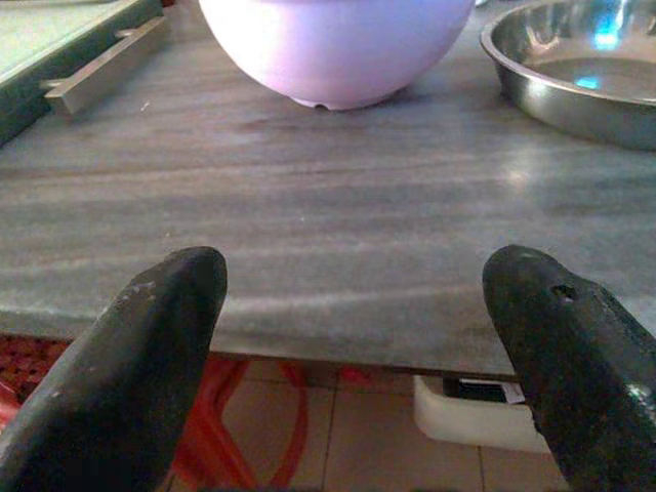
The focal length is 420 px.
Question: Which one is closer to the lens, the surface at 587,56 or the surface at 558,298, in this image?
Answer: Of the surface at 587,56 and the surface at 558,298, the lower depth value goes to the surface at 558,298.

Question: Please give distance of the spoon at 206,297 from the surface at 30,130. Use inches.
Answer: The camera can't see the spoon from here.

